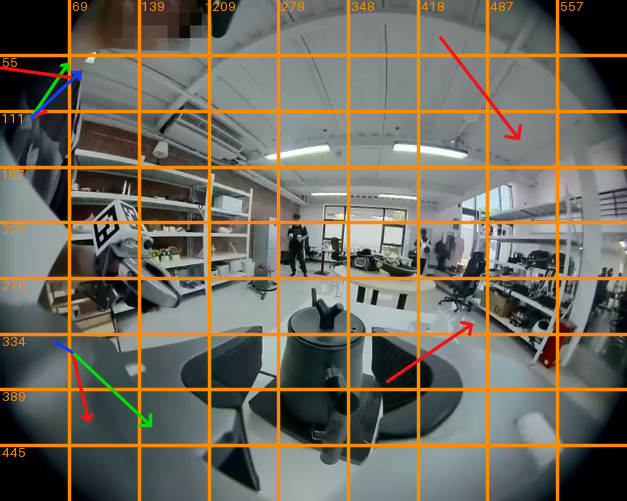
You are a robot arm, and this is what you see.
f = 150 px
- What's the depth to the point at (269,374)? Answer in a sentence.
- Along the camera's viewing axis, the point at (269,374) is 0.8 feet out.
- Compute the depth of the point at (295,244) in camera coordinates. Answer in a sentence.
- The range from the camera to the point at (295,244) is 12.5 feet.
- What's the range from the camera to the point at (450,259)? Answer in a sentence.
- The point at (450,259) has a depth from the camera of 14.4 feet.
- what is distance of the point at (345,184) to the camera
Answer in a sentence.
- From where the picture was taken, the point at (345,184) is about 13.1 feet away.
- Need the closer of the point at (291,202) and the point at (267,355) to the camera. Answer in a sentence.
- Of the point at (291,202) and the point at (267,355), the camera is closer to the point at (267,355).
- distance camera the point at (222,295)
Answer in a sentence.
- Measured from the camera, the point at (222,295) is 7.3 feet away.
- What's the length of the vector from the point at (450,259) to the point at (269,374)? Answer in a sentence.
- Between the point at (450,259) and the point at (269,374), the distance is 21.8 feet.
